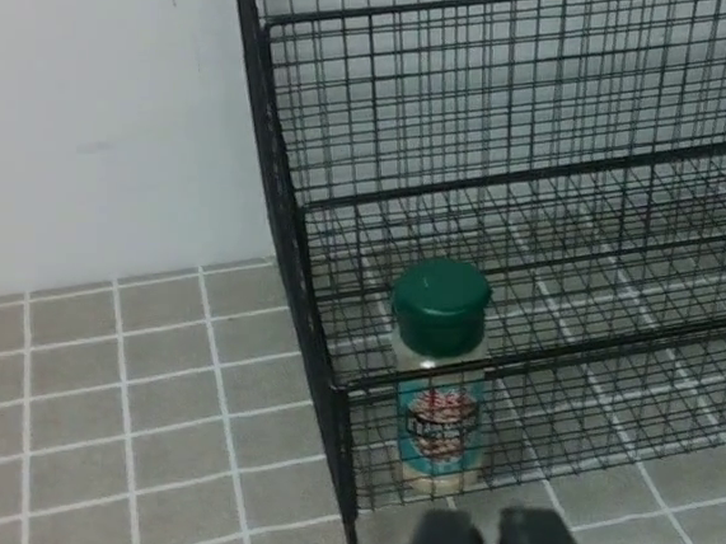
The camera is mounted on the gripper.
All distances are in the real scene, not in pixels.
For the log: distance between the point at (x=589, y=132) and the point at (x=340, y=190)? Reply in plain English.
Taking depth into account, the point at (x=589, y=132) and the point at (x=340, y=190) are 156 mm apart.

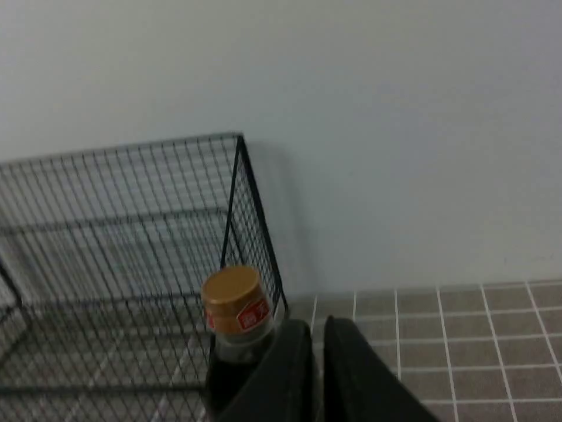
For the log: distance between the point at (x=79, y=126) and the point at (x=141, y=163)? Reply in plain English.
Taking depth into account, the point at (x=79, y=126) and the point at (x=141, y=163) are 73 mm apart.

